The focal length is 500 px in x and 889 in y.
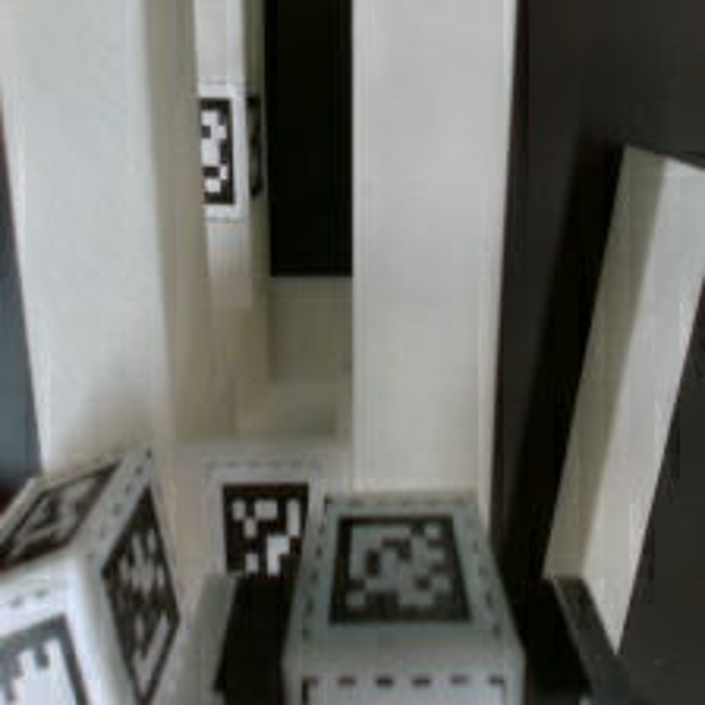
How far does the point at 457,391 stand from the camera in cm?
9.9

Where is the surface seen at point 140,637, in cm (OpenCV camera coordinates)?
(-4.0, 3.0, 9.2)

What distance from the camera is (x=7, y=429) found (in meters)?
0.217

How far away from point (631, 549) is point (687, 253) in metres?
0.063

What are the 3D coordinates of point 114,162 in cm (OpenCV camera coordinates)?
(-4.5, -1.9, 9.3)

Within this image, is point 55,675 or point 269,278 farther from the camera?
point 269,278

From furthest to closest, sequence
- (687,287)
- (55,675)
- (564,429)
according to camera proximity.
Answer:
(564,429), (687,287), (55,675)

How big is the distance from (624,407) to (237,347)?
0.139m

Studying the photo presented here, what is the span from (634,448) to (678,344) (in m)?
0.025

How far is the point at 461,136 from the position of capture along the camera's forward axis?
0.091 metres

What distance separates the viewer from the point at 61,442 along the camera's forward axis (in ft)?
0.338

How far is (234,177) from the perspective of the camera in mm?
161

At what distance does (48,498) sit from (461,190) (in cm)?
8.6

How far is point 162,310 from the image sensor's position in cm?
9.9

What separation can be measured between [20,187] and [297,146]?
109 millimetres

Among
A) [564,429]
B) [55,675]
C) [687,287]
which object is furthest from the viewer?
[564,429]

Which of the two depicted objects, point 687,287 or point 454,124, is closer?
point 454,124

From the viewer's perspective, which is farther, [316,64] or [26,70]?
[316,64]

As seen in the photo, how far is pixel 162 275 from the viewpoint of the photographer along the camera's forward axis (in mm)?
98

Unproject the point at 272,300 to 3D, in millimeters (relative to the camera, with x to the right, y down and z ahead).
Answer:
(-33, -10, 192)

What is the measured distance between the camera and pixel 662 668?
0.224 meters

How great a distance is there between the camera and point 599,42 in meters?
0.183

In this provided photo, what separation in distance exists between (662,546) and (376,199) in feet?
0.615
